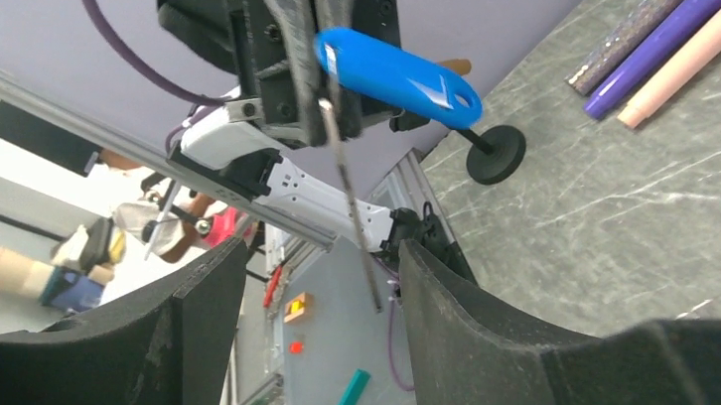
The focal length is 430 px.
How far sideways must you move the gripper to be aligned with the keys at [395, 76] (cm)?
2 centimeters right.

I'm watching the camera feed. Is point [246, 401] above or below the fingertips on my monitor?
Below.

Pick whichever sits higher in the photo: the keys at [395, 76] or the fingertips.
The keys at [395, 76].

